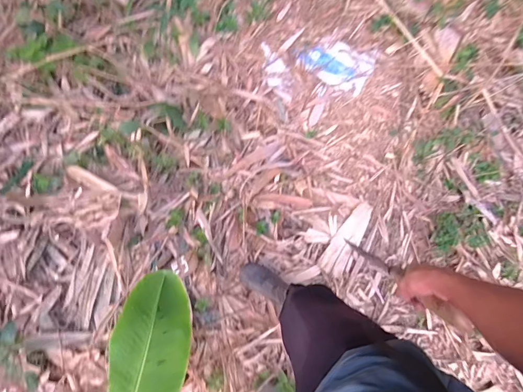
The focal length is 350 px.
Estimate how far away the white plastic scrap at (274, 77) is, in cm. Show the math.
Endpoints: (262, 42), (288, 105)
Physical size ~ 30.7 cm
Size in pixels = sqrt((288 - 262)**2 + (105 - 42)**2) = 68 px
Distance from the camera = focal length * physical size / size in pixels = 350 * 30.7 / 68 = 158.0 cm
